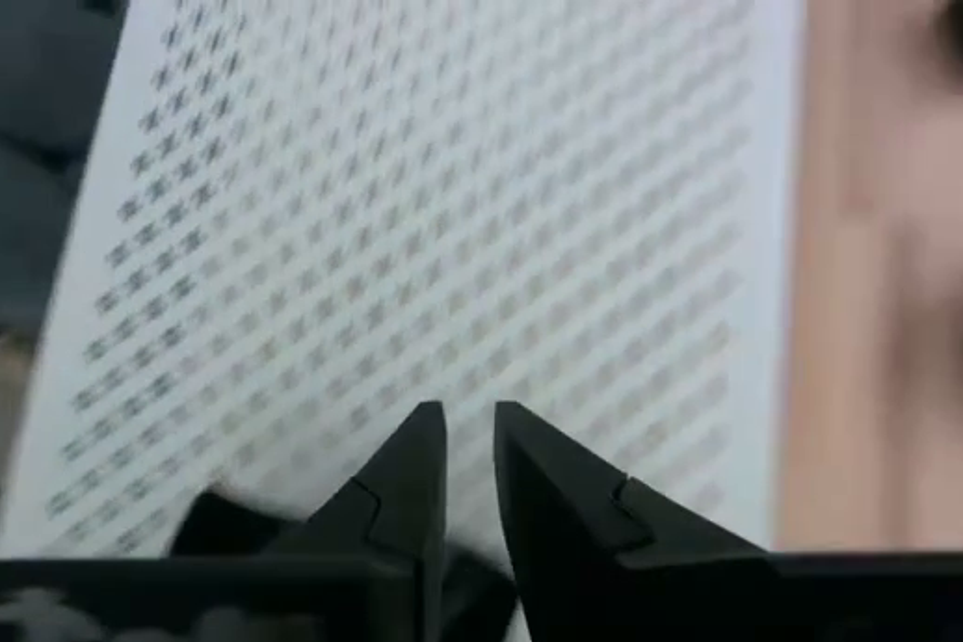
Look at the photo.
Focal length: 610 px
Q1. How far must I push the gripper forward so the fingertips line up with the white perforated tray at <434, 198>?
1. 0.103 m
2. 0.055 m
A1. 1

Q2. Say the move that gets the fingers lined up with the white perforated tray at <434, 198>.
1. left by 0.008 m and up by 0.027 m
2. left by 0.008 m and down by 0.027 m
A2. 1

